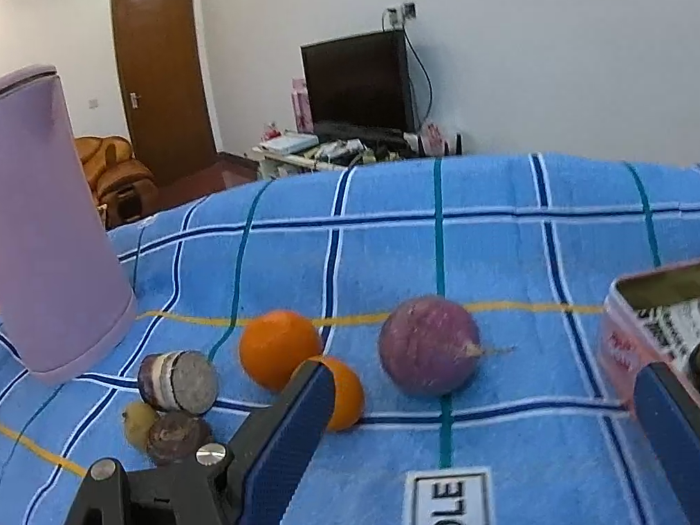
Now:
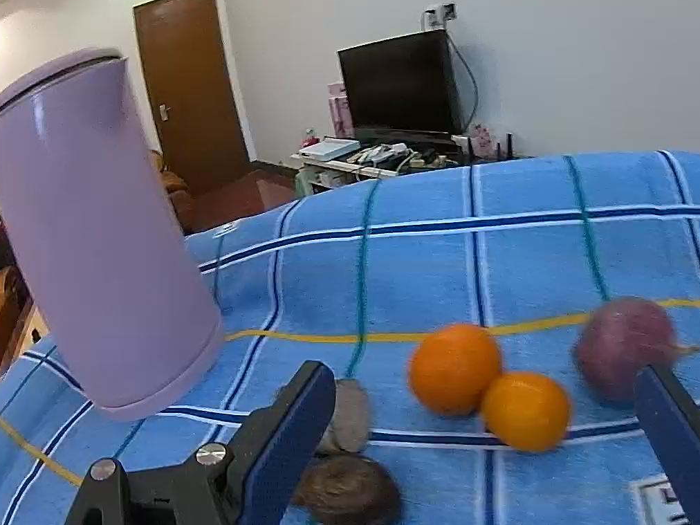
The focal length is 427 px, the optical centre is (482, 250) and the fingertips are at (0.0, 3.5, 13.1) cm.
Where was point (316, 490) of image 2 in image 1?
[155, 437]
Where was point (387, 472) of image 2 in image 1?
[211, 432]
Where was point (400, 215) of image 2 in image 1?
[278, 212]
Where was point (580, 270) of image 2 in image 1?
[426, 268]
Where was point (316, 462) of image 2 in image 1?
[159, 416]
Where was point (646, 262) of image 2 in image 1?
[494, 264]
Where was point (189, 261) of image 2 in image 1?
[109, 251]
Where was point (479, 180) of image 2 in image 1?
[349, 182]
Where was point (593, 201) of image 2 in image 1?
[451, 203]
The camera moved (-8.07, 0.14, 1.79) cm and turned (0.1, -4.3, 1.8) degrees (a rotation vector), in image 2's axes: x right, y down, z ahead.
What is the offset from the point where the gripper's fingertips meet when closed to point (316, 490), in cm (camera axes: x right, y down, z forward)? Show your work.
In image 1: (155, 437)
Lens distortion: too large to triangulate
Depth ≈ 14.1 cm
Right of the camera ≈ -6.6 cm
Down from the camera ≈ 9.5 cm
Offset = (right, down, depth) - fingertips = (-6.6, 9.5, 14.1) - (0.0, 3.5, 13.1) = (-6.6, 6.0, 1.0) cm
Between the fingers? no
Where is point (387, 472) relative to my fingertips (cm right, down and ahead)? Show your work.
In image 1: (211, 432)
Lens distortion: too large to triangulate
Depth ≈ 15.6 cm
Right of the camera ≈ -3.9 cm
Down from the camera ≈ 9.1 cm
Offset = (right, down, depth) - fingertips = (-3.9, 9.1, 15.6) - (0.0, 3.5, 13.1) = (-3.9, 5.6, 2.5) cm
Between the fingers? no
